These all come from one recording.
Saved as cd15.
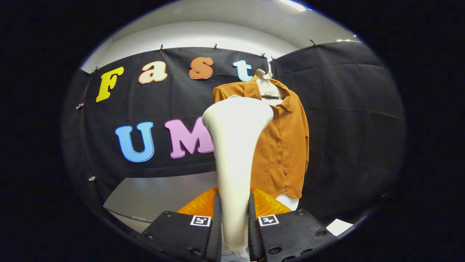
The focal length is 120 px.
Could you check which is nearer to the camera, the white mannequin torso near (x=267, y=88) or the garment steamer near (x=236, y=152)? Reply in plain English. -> In the depth comparison of the white mannequin torso near (x=267, y=88) and the garment steamer near (x=236, y=152), the closer one is the garment steamer.
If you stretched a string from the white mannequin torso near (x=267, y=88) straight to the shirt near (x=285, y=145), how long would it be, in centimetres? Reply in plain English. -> The vector from the white mannequin torso near (x=267, y=88) to the shirt near (x=285, y=145) has a length of 28.8 cm.
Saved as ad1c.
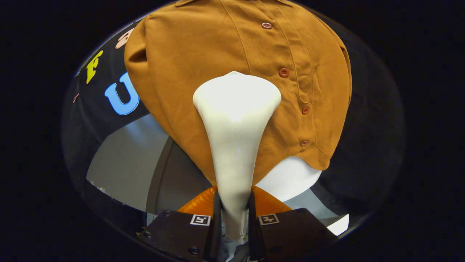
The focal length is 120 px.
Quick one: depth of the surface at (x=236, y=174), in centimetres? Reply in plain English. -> Measured from the camera, the surface at (x=236, y=174) is 11.1 cm away.
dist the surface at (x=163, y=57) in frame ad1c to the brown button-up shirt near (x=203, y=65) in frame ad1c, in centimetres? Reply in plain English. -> The estimated distance from the brown button-up shirt near (x=203, y=65) in frame ad1c to the surface at (x=163, y=57) in frame ad1c is 7.2 cm.
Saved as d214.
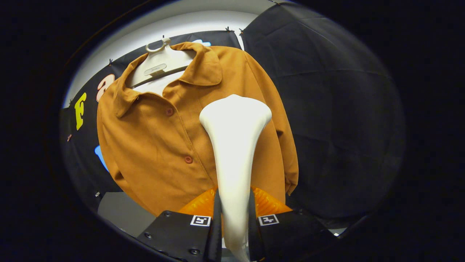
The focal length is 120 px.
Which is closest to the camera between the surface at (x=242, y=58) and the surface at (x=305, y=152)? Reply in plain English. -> In the comparison between the surface at (x=242, y=58) and the surface at (x=305, y=152), the closer to the camera is the surface at (x=242, y=58).
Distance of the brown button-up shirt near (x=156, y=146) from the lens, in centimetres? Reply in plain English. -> The z-distance from the camera to the brown button-up shirt near (x=156, y=146) is 19.0 cm.
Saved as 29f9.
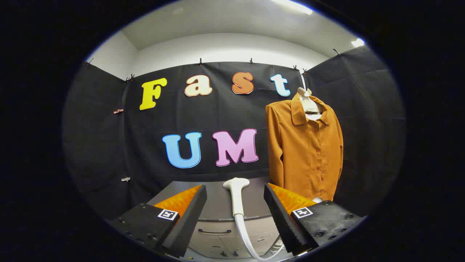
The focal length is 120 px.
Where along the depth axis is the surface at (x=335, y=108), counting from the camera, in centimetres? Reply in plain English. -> The depth of the surface at (x=335, y=108) is 81.6 cm.
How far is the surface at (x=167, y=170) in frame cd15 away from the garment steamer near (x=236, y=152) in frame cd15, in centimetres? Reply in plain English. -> The vector from the surface at (x=167, y=170) in frame cd15 to the garment steamer near (x=236, y=152) in frame cd15 has a length of 91.3 cm.
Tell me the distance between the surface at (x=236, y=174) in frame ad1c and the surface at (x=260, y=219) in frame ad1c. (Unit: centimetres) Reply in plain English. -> The real-world distance between the surface at (x=236, y=174) in frame ad1c and the surface at (x=260, y=219) in frame ad1c is approximately 5.7 cm.
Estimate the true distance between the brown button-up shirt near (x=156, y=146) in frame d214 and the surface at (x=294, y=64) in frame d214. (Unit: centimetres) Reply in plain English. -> In the real scene, the brown button-up shirt near (x=156, y=146) in frame d214 and the surface at (x=294, y=64) in frame d214 are separated by 76.2 cm, point to point.
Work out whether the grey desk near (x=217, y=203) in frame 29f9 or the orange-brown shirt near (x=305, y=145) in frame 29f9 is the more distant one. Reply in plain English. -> Comparing the grey desk near (x=217, y=203) in frame 29f9 with the orange-brown shirt near (x=305, y=145) in frame 29f9, the object at greater depth is the orange-brown shirt.
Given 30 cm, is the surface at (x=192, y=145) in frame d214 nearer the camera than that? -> yes
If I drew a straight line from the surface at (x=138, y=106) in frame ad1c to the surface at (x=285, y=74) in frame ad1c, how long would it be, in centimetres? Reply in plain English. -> In the real scene, the surface at (x=138, y=106) in frame ad1c and the surface at (x=285, y=74) in frame ad1c are separated by 88.9 cm, point to point.
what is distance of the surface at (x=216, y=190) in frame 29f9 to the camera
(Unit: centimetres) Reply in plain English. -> From the lens, the surface at (x=216, y=190) in frame 29f9 is about 50.1 cm away.
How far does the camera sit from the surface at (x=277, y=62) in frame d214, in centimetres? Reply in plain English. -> The camera is separated from the surface at (x=277, y=62) in frame d214 by 60.6 cm.
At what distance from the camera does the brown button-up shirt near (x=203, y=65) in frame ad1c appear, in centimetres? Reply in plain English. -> The depth at the brown button-up shirt near (x=203, y=65) in frame ad1c is 12.8 cm.
